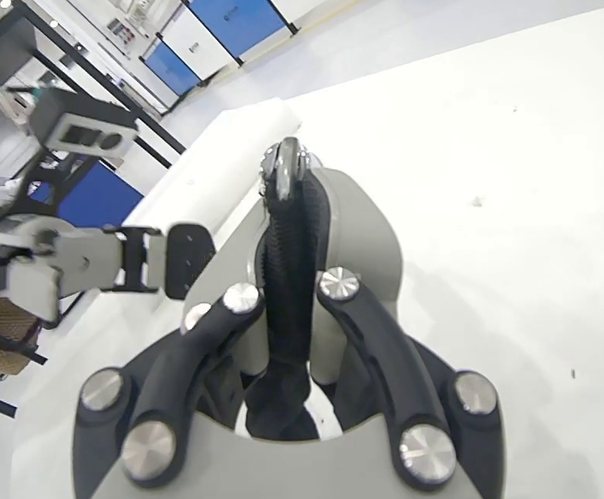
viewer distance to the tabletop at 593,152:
19 cm
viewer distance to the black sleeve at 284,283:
11 cm
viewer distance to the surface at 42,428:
44 cm
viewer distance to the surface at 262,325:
9 cm
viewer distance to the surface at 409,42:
192 cm
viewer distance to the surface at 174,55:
473 cm
